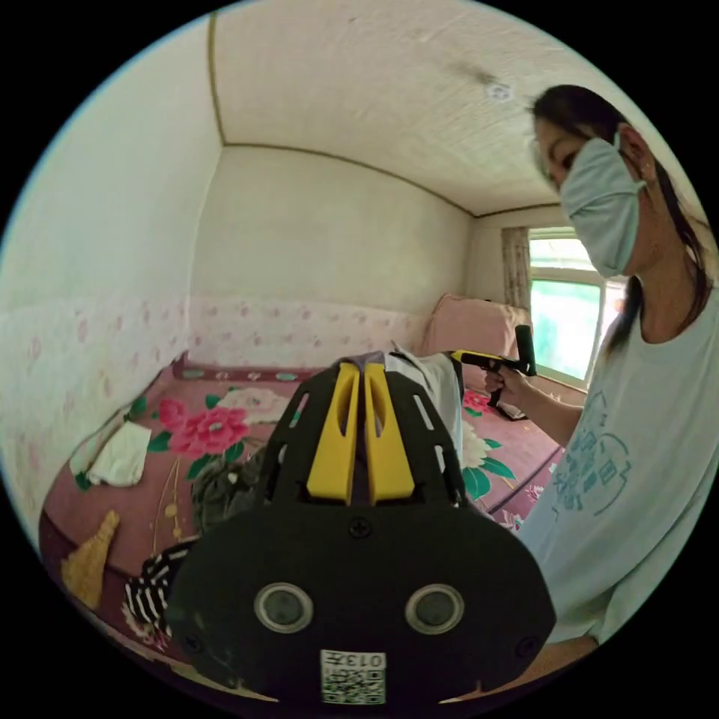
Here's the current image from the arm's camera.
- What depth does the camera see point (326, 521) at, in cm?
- Around 4.7 centimeters.
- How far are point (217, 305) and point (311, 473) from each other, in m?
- roughly 1.685 meters
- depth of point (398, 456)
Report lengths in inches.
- Maybe 2.8 inches.
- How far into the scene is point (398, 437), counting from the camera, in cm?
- It's roughly 7.8 centimeters from the lens.
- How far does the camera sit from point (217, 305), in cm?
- I'd say 129.8 centimeters.
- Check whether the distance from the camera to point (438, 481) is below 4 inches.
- Yep.
